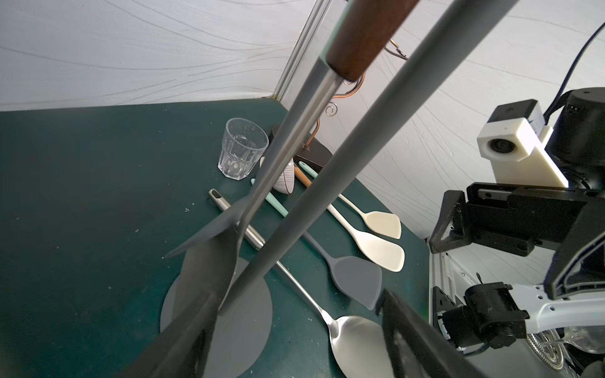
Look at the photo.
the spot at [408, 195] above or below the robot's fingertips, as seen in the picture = above
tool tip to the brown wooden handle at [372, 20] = 4.3 inches
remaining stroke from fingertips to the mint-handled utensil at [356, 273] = 8.8 inches
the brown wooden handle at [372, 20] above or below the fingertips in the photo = above
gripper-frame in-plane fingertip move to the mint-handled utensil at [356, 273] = right: 4.3 inches, down: 9.4 inches
